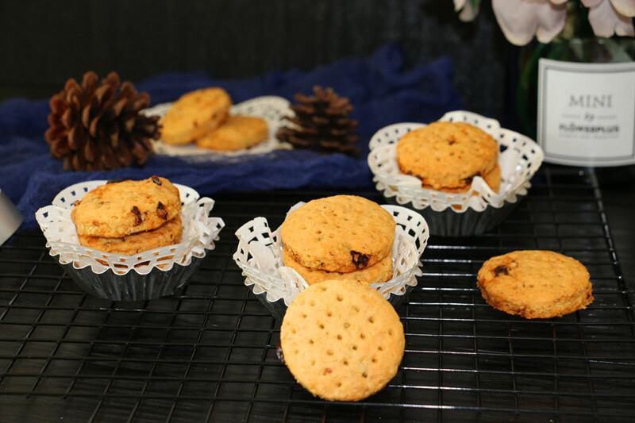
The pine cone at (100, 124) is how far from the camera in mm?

Around 824 mm.

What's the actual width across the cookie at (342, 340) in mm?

57 mm or so.

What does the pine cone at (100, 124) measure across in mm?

Around 66 mm, I'd say.

